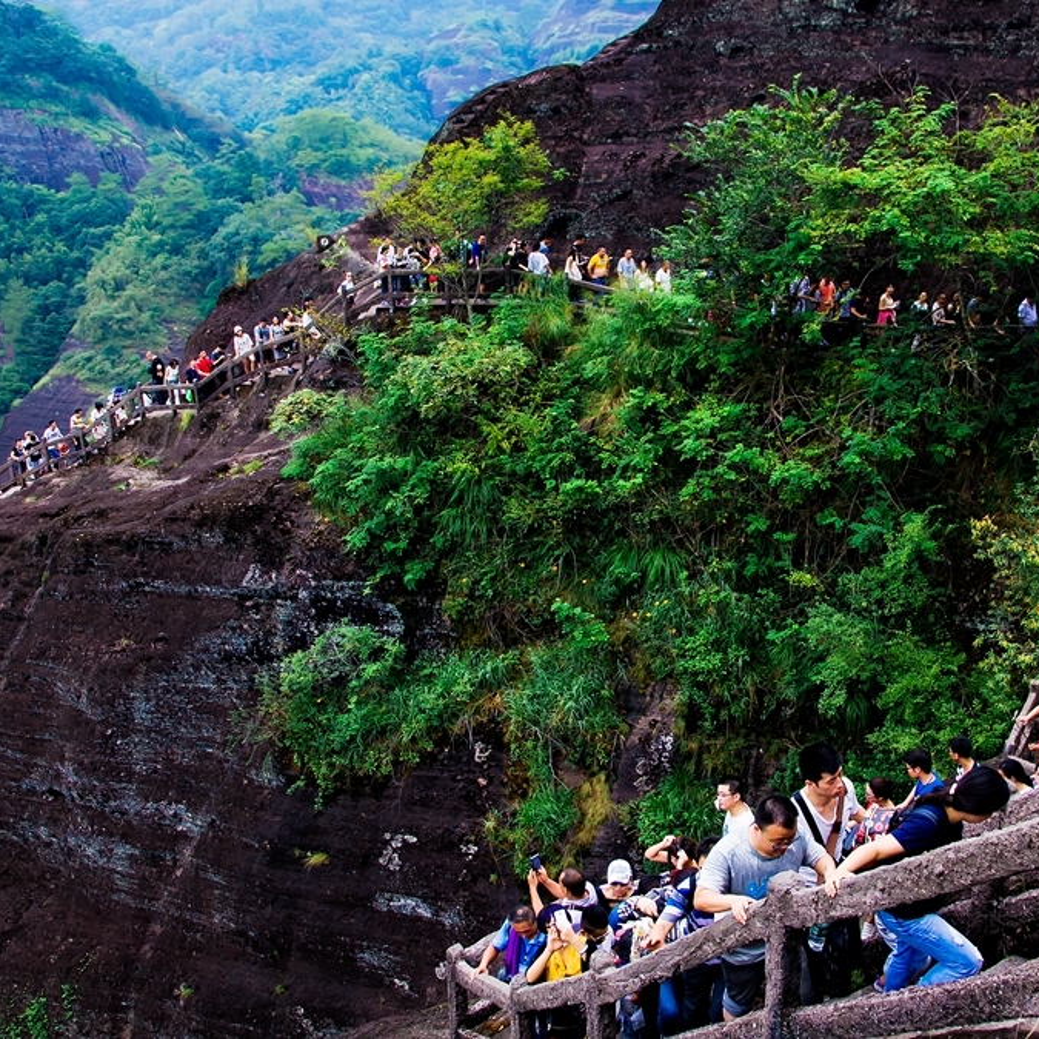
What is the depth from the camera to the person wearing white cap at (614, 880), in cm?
745.3
